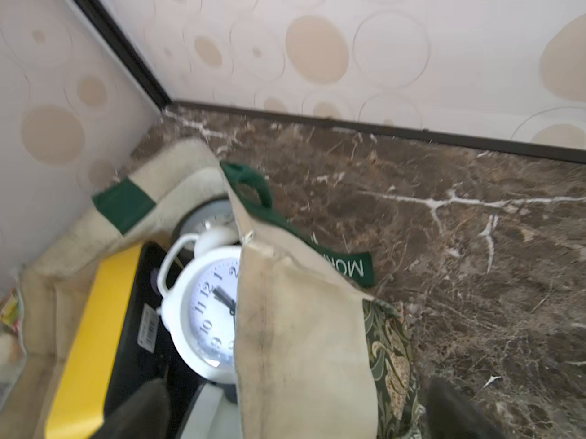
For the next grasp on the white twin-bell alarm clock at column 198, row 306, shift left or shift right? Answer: Left, as far as I can tell.
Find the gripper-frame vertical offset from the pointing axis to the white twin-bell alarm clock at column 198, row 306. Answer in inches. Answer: It's 2.2 inches down.
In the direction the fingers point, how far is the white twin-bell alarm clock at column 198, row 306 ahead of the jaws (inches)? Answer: 4.1 inches along the approach axis.
